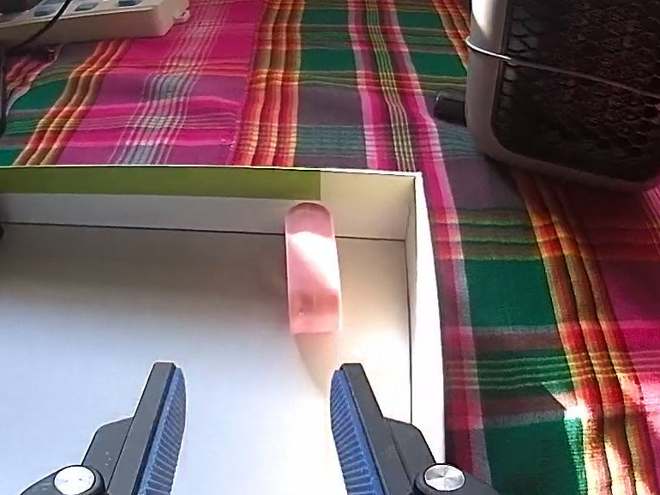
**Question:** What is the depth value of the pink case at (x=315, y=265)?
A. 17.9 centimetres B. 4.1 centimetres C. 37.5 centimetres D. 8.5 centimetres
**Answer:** A

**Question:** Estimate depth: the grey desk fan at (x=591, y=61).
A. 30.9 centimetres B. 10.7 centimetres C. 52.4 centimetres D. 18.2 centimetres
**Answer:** D

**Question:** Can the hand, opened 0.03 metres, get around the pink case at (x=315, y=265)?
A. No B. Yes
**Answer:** B

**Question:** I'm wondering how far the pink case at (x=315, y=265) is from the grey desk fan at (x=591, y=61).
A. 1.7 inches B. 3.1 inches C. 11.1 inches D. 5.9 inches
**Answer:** D

